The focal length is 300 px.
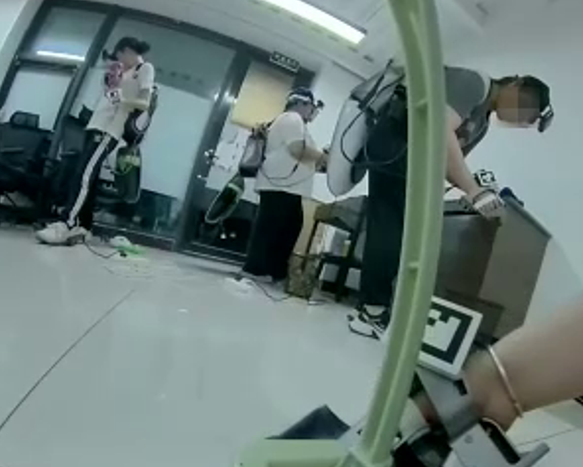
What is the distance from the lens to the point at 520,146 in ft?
5.197

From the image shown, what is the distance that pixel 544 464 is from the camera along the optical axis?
0.892 ft

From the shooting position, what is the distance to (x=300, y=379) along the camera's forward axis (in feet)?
1.586

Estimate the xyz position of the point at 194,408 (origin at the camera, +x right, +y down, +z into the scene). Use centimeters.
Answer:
(-12.6, 20.3, 31.4)

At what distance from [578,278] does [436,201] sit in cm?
156.0

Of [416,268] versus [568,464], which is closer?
[416,268]

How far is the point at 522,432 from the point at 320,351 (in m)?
0.507

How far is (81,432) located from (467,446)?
33.2 cm

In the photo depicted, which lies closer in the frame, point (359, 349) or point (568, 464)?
point (568, 464)

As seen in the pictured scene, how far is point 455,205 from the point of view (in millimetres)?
1370

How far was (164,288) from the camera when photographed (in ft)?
3.352

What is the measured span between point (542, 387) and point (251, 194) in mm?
3477

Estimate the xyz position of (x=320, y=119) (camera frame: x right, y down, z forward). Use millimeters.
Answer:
(298, -1314, 3506)

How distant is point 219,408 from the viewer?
12.92 inches

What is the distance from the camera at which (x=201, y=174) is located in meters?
3.371

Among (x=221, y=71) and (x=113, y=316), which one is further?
(x=221, y=71)

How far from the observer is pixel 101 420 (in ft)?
0.796

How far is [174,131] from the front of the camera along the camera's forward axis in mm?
3314

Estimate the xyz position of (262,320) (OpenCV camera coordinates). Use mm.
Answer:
(-94, 265, 908)

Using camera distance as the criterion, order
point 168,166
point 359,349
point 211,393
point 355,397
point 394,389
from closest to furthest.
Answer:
point 394,389 < point 211,393 < point 355,397 < point 359,349 < point 168,166

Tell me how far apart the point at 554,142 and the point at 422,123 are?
1948 mm

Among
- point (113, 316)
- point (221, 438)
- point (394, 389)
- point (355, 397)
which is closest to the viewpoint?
point (394, 389)

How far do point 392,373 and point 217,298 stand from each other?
41.06 inches
